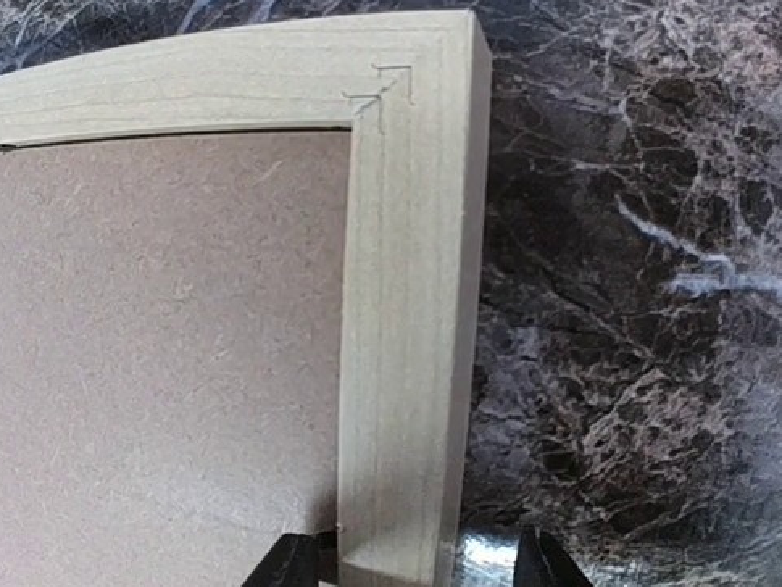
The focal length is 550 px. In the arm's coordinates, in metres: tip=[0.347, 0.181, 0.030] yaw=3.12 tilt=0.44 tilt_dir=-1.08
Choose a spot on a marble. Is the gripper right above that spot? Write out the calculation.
Marble: pixel (710, 370)
Spot straight below the gripper: (416, 557)
Error right in the picture ≈ 0.054 m
Error up in the picture ≈ 0.033 m
Picture right, in the arm's axes = (cos(yaw), sin(yaw)) = (cos(3.12), sin(3.12)) = (-1.000, 0.022)
Picture up, in the arm's axes = (-sin(yaw), cos(yaw)) = (-0.022, -1.000)
Move = error right * picture right + error up * picture up = 0.054 * (-1.000, 0.022) + 0.033 * (-0.022, -1.000) = (-0.055, -0.032) m
Goal = tip + move = (0.347, 0.181) + (-0.055, -0.032) = (0.292, 0.149) m
Distance to move = sqrt((-0.055)^2 + (-0.032)^2) = 0.064 m
Lined up (within 0.02 m)? 0.064 >= 0.02, so no
